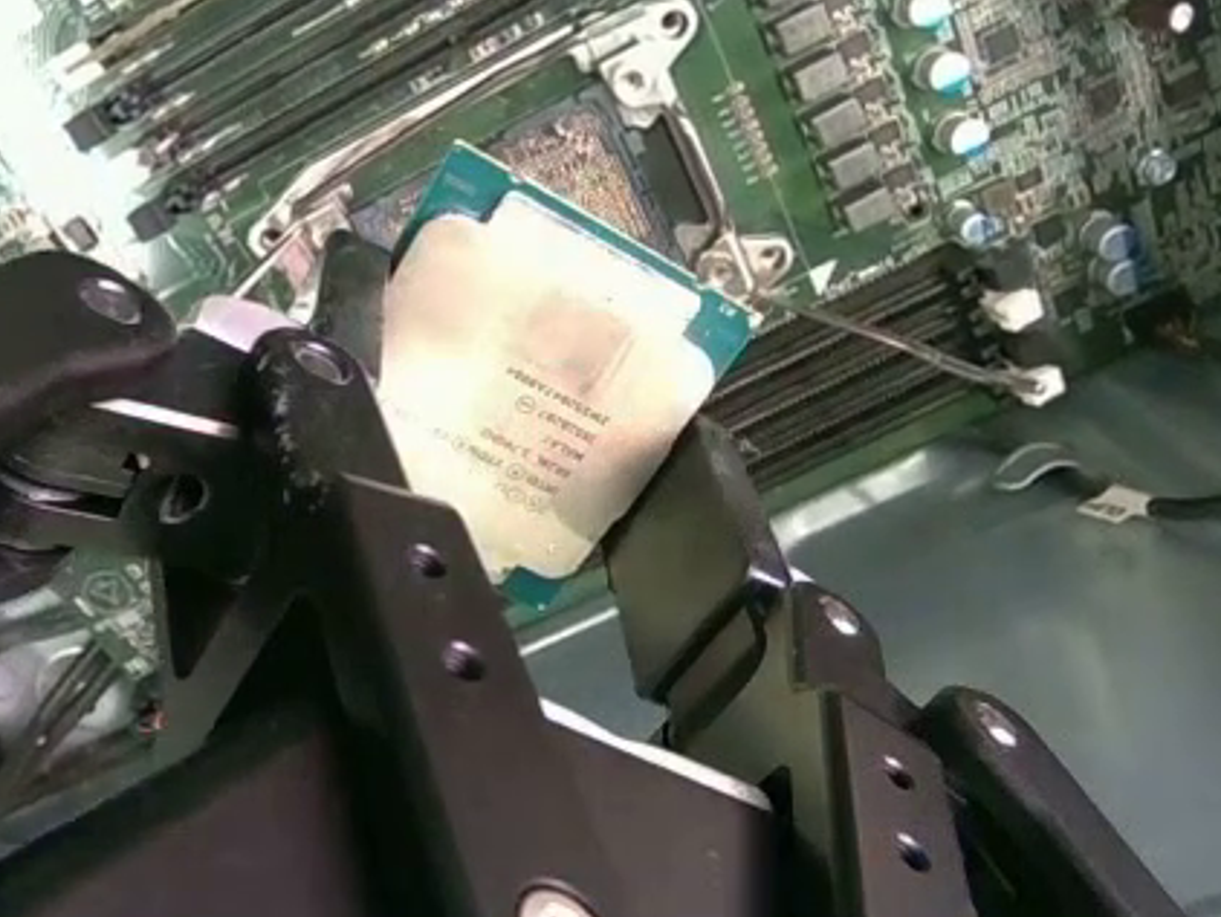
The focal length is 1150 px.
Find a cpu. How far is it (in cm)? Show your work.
Position in the image: (551, 406)
Endpoints: (391, 279), (655, 467)
Size in pixels = sqrt((655 - 391)^2 + (467 - 279)^2) = 324 px
True size: about 4.2 cm
Distance from the camera = focal length * true size / size in pixels = 1150 * 4.2 / 324 = 14.9 cm
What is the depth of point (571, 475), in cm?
15.0
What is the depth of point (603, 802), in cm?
8.4
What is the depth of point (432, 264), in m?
0.14
